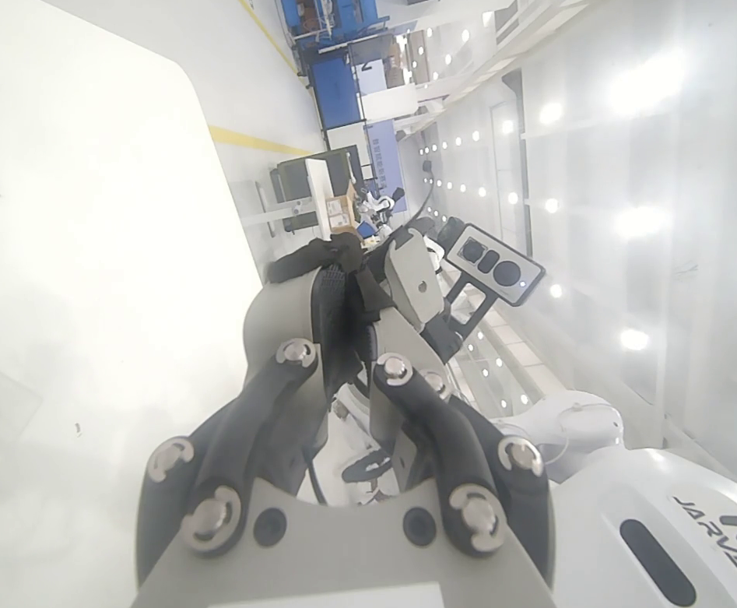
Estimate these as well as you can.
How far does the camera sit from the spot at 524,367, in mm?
6135 mm
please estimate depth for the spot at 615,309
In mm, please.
4882 mm
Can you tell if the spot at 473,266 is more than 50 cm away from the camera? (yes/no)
no
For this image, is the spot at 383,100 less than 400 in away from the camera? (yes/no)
yes
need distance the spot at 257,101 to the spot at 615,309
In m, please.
5.127 m
